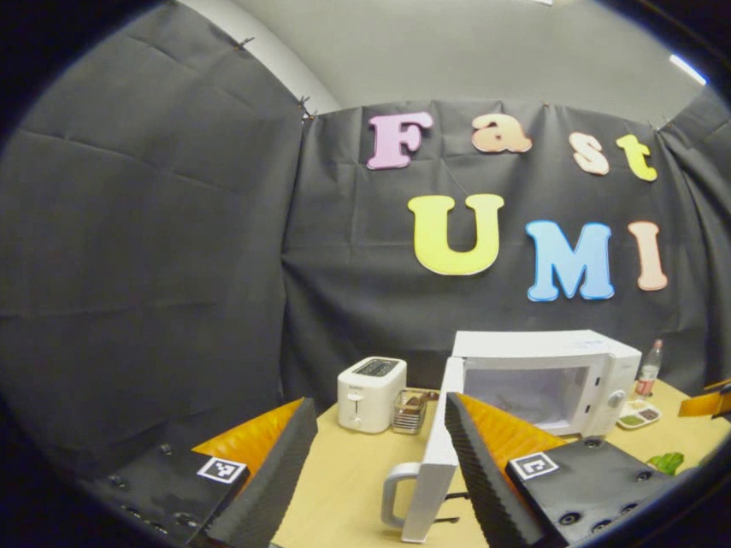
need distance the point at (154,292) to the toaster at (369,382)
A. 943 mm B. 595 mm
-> B
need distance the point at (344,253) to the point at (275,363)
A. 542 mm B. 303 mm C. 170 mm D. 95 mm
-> A
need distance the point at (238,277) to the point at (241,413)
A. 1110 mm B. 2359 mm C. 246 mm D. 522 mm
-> D
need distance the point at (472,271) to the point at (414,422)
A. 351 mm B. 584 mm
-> B
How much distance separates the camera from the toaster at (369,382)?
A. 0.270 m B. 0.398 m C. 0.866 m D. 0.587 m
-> D
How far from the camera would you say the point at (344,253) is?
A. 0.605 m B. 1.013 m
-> B
